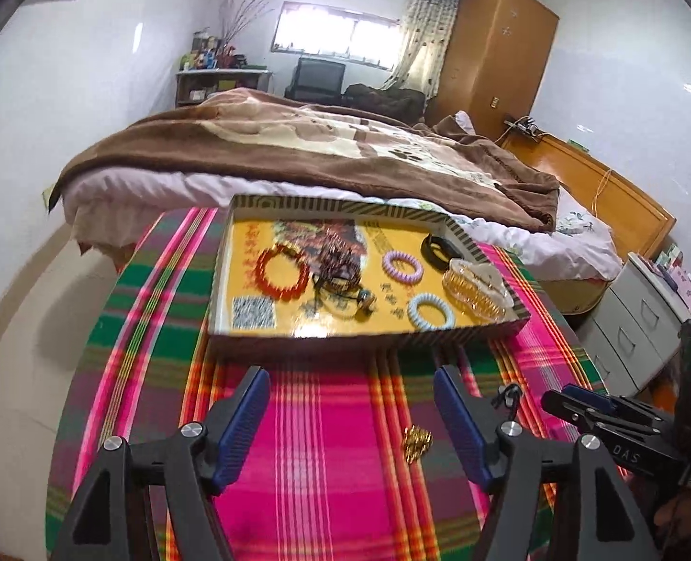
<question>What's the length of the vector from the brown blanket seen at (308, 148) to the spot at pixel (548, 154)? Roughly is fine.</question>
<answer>Around 163 cm, point to point.</answer>
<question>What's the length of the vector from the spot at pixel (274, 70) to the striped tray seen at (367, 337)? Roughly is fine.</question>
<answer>Around 276 cm, point to point.</answer>
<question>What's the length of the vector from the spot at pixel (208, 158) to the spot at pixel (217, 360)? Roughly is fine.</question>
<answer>Around 55 cm, point to point.</answer>
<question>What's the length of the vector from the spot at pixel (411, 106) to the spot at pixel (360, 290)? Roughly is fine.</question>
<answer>Around 247 cm, point to point.</answer>
